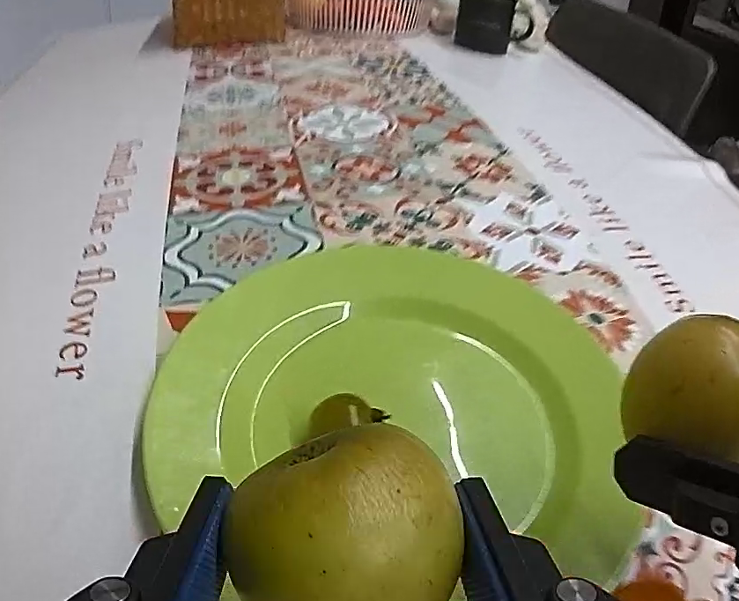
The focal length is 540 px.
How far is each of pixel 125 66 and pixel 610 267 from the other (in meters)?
0.62

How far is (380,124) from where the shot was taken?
0.48 metres

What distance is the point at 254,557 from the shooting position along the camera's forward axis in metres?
0.09

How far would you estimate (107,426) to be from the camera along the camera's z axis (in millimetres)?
221

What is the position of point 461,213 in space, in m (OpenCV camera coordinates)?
(0.066, -0.062, 0.378)

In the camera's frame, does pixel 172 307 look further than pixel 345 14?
No

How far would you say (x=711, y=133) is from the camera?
1899mm

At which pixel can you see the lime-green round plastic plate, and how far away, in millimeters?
[419, 318], 279 millimeters

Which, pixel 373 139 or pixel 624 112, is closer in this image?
pixel 373 139

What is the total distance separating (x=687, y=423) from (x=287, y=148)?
38.1cm

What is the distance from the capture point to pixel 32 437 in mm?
211

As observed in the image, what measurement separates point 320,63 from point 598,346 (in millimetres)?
513

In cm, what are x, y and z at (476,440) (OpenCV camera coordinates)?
(4.7, 6.1, 22.9)

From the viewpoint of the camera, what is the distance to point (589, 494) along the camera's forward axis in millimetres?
202

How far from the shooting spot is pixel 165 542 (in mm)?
87

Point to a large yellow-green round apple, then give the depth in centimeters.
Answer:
(344, 543), 8.5 centimeters

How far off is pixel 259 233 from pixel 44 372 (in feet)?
0.52

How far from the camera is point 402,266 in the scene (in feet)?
0.96

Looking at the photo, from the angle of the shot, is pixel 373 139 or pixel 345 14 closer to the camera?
pixel 373 139
